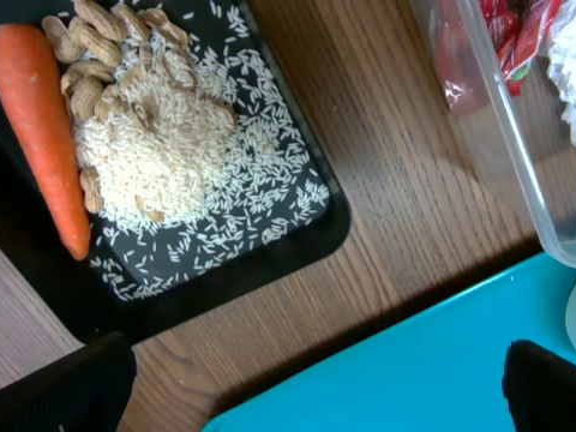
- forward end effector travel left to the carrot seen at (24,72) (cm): 14
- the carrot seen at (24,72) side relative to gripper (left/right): left
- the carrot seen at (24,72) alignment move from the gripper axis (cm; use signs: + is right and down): [-15, -5]
